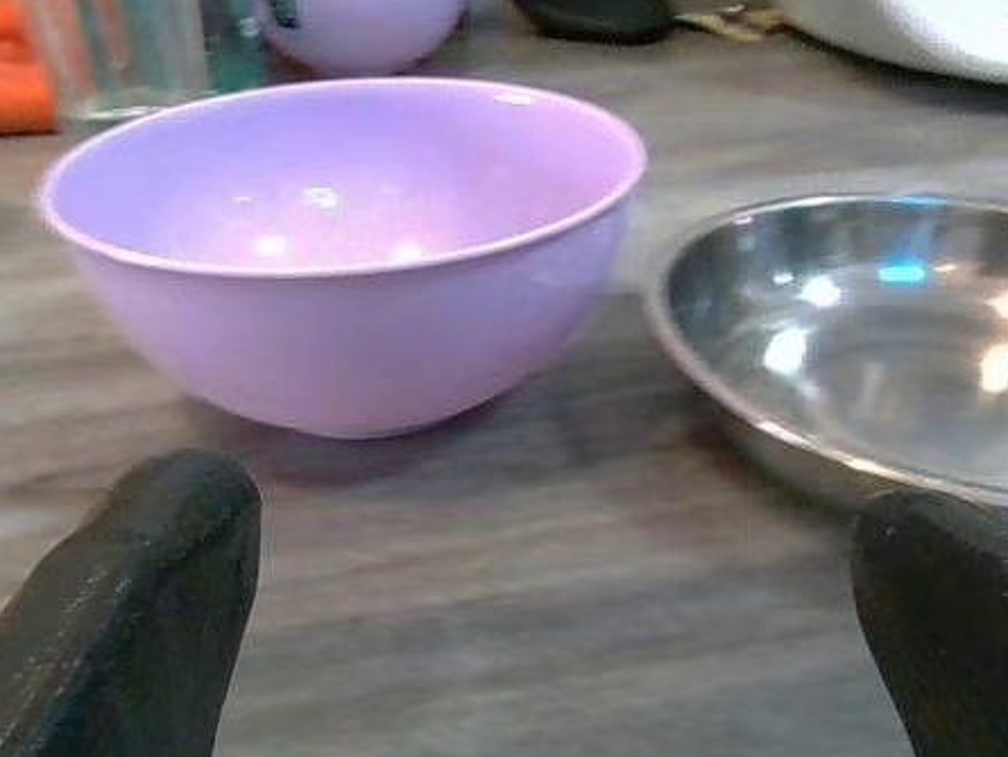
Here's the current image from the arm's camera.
farther from lens, the dish or the lilac bowl: The lilac bowl.
the lilac bowl real width: 10.8 cm.
